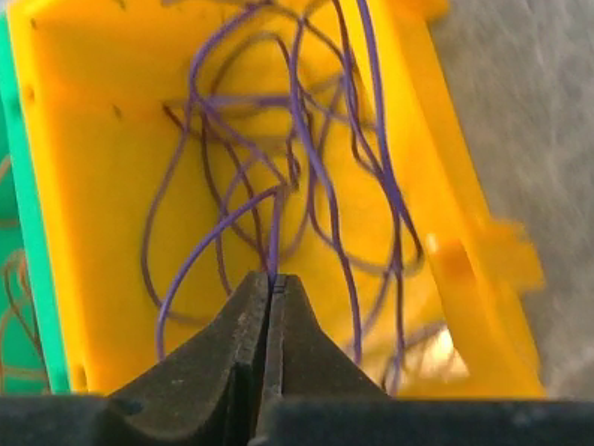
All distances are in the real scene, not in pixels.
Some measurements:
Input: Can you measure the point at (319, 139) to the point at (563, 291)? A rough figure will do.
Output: 9cm
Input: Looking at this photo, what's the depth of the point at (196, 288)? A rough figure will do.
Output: 22cm
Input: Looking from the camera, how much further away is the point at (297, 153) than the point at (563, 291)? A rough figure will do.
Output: 4cm
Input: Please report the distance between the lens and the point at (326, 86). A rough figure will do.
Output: 23cm
